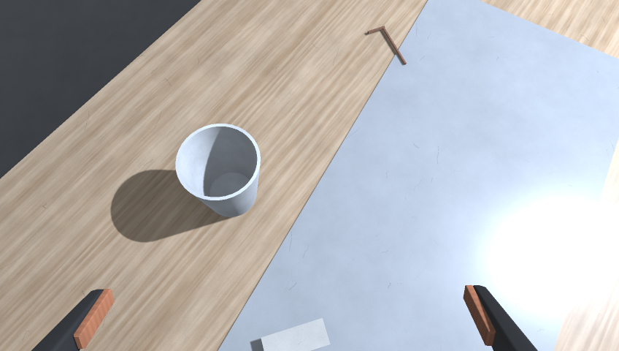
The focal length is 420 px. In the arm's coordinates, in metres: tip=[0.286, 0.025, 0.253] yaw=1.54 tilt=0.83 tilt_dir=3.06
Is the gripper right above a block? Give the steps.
Block: at (298, 338)
Where the gripper would land if it went straight down: (293, 329)
Gap right in the picture ≈ 0.004 m
Gap up in the picture ≈ -0.008 m
Picture right, in the arm's axes = (cos(yaw), sin(yaw)) = (cos(1.54), sin(1.54)) = (0.031, 1.000)
Picture up, in the arm's axes = (-sin(yaw), cos(yaw)) = (-1.000, 0.031)
Move = gap right · picture right + gap up · picture up = 0.004 · (0.031, 1.000) + (-0.008) · (-1.000, 0.031) = (0.008, 0.004) m
Goal = tip + move = (0.286, 0.025) + (0.008, 0.004) = (0.294, 0.029) m
Distance to move = √(0.008² + 0.004²) = 0.009 m
Lined up (within 0.02 m)? 0.009 < 0.02, so yes
